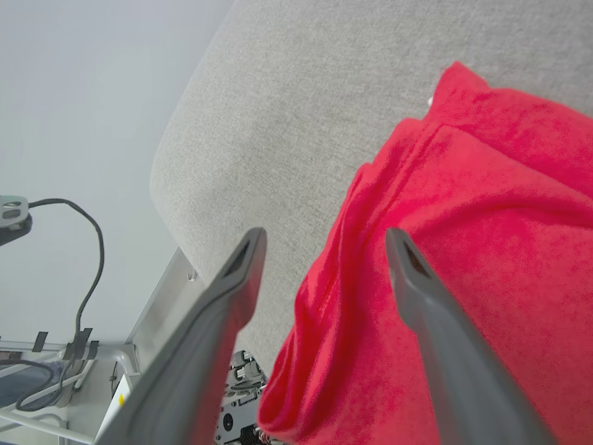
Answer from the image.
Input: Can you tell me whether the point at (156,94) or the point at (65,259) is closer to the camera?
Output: The point at (156,94)
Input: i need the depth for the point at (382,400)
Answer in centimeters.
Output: Roughly 13.0cm
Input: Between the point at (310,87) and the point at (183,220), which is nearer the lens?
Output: The point at (310,87)
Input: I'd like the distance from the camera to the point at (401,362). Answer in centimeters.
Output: Roughly 12.9cm
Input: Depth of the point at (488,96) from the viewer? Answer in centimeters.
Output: Roughly 11.5cm
